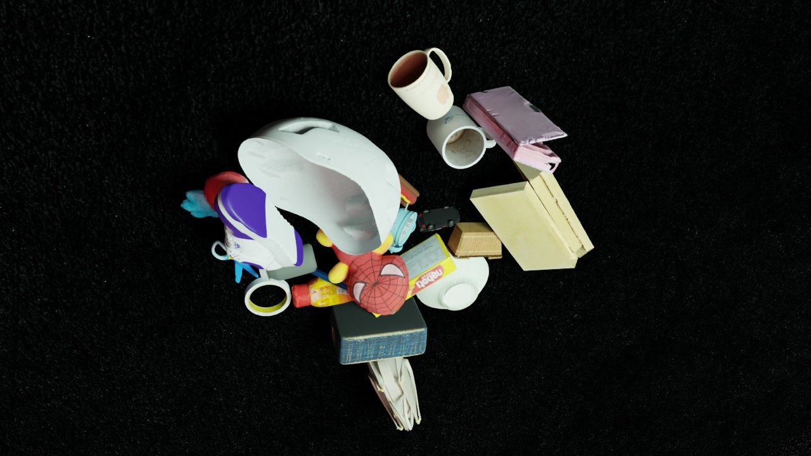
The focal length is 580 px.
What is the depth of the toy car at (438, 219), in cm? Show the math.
Endpoints: (417, 223), (459, 215)
Real span ≈ 9.0 cm
Span in pixels = √((459 - 417)² + (223 - 215)²) = 43 px
Distance from the camera = focal length × real span / span in pixels = 580 × 9.0 / 43 = 121.4 cm
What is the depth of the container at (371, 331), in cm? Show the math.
Endpoints: (332, 336), (426, 324)
Real span ≈ 20.3 cm
Span in pixels = √((426 - 332)² + (336 - 324)²) = 95 px
Distance from the camera = focal length × real span / span in pixels = 580 × 20.3 / 95 = 123.9 cm
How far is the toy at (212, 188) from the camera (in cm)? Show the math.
Endpoints: (233, 171), (193, 216)
Real span ≈ 10.7 cm
Span in pixels = √((233 - 193)² + (216 - 171)²) = 60 px
Distance from the camera = focal length × real span / span in pixels = 580 × 10.7 / 60 = 103.4 cm
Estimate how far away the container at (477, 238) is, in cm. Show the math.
Endpoints: (447, 243), (502, 245)
Real span ≈ 11.7 cm
Span in pixels = √((502 - 447)² + (245 - 243)²) = 55 px
Distance from the camera = focal length × real span / span in pixels = 580 × 11.7 / 55 = 123.4 cm
